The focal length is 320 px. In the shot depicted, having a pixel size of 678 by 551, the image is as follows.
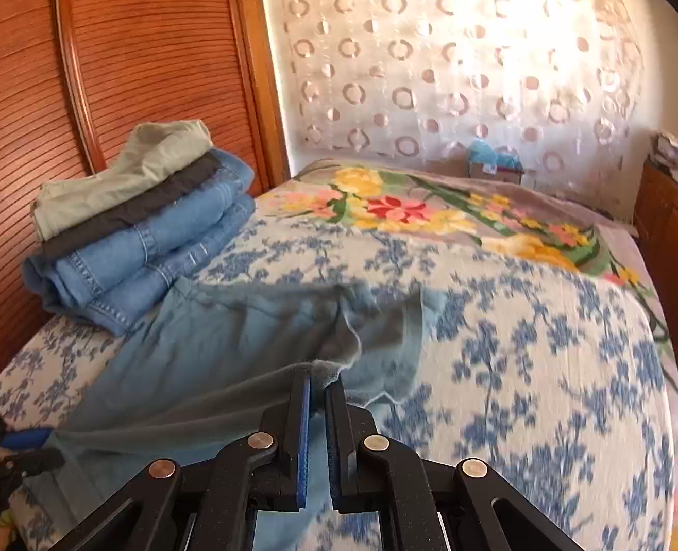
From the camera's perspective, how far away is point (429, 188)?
1151 mm

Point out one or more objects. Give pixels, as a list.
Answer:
- wooden headboard [14, 109]

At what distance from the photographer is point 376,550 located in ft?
0.40

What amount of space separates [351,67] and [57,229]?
199.3cm

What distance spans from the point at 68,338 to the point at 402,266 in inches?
15.33

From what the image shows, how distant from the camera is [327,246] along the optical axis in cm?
36.2

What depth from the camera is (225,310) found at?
27.5 centimetres

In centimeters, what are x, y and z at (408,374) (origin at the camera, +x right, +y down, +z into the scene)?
(4.7, 6.6, 20.3)

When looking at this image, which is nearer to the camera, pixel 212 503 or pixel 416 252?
pixel 212 503

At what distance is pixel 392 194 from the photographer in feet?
3.74

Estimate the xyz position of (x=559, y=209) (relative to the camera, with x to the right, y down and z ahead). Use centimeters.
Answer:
(84.6, -26.6, 98.3)

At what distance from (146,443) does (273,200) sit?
1042mm

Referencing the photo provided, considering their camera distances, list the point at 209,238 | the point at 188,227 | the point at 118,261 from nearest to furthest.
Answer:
the point at 118,261 < the point at 188,227 < the point at 209,238

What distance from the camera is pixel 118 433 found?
0.546ft

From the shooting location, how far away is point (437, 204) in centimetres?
106.7

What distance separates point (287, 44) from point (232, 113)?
116.2cm

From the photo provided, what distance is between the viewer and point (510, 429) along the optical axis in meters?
0.17

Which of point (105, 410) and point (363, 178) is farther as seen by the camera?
point (363, 178)
